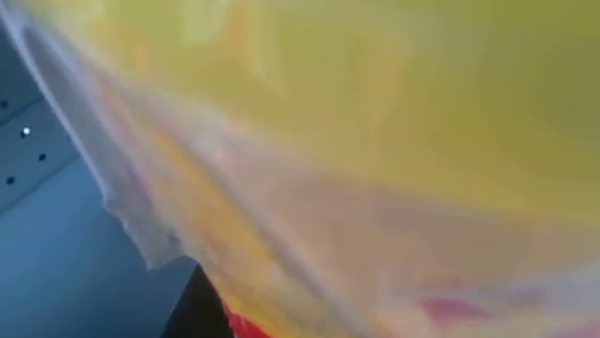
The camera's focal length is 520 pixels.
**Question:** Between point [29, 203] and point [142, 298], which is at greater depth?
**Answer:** point [29, 203]

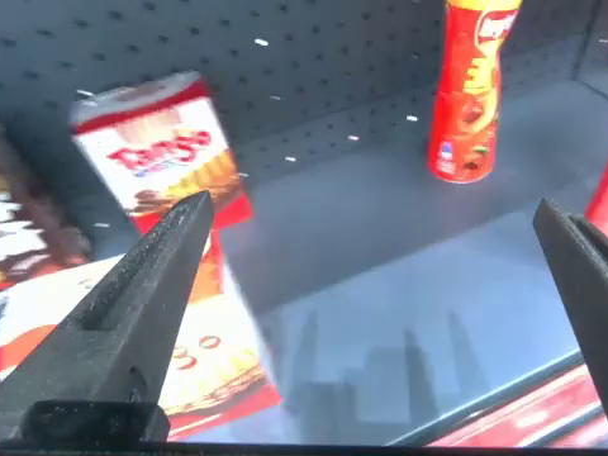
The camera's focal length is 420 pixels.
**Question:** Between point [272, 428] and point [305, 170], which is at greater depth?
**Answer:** point [305, 170]

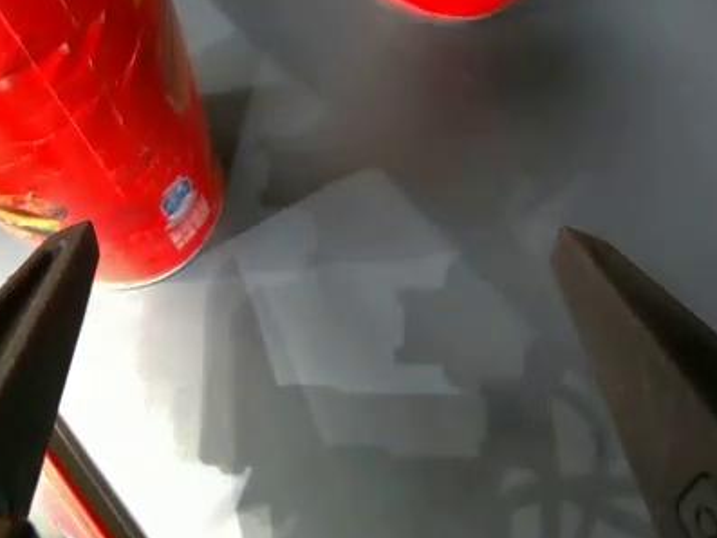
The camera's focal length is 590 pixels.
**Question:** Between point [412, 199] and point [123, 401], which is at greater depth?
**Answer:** point [412, 199]

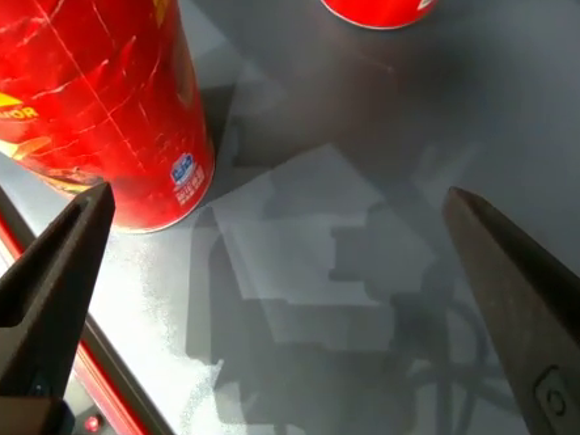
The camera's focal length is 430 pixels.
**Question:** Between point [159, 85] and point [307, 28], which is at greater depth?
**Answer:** point [307, 28]

